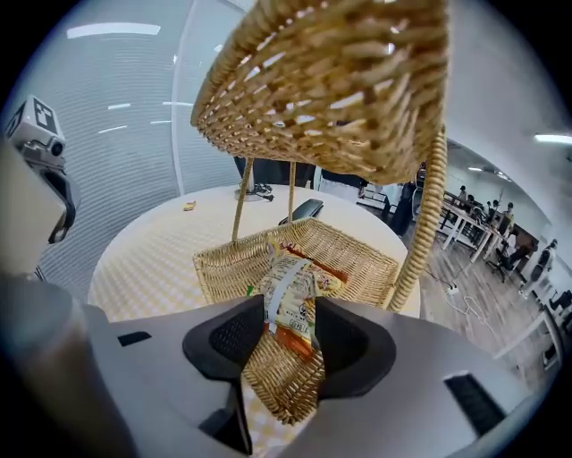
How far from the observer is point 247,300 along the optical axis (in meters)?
0.08

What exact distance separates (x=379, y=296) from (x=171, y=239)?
1.505 ft

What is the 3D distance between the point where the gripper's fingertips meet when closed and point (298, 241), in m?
0.18

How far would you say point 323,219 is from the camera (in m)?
0.44

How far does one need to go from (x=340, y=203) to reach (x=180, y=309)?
2.195 feet

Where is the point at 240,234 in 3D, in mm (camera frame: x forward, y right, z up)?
(334, -116, -12)

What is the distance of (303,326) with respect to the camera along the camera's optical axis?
92mm

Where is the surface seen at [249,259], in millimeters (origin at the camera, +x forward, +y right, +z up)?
(227, -64, -51)

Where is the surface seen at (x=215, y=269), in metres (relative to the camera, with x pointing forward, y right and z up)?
(0.188, -0.108, -0.060)

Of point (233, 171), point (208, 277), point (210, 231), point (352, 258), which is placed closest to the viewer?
point (208, 277)

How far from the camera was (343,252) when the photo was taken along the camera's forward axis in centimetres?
25.2

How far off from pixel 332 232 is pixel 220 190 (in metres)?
0.68

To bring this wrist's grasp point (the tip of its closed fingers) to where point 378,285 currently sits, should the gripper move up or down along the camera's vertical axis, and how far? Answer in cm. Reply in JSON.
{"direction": "down", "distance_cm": 3.3}

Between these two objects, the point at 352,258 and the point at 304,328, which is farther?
the point at 352,258

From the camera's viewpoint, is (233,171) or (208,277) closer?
(208,277)

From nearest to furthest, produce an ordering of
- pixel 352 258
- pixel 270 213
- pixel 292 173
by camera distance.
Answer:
pixel 292 173 → pixel 352 258 → pixel 270 213

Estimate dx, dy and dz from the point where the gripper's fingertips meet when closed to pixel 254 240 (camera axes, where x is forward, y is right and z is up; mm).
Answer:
(130, -51, 35)

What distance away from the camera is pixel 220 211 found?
0.45 meters

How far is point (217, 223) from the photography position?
38.1 cm

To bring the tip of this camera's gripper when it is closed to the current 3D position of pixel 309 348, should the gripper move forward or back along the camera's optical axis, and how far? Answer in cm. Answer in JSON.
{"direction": "back", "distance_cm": 2.1}

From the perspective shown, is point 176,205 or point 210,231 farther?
point 176,205

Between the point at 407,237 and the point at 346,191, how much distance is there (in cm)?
182.6

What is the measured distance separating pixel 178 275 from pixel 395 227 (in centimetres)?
268.5

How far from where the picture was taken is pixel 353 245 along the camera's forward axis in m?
0.25

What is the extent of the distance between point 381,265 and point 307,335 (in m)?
0.19

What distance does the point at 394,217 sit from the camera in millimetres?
1921

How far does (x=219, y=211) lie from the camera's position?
453 mm
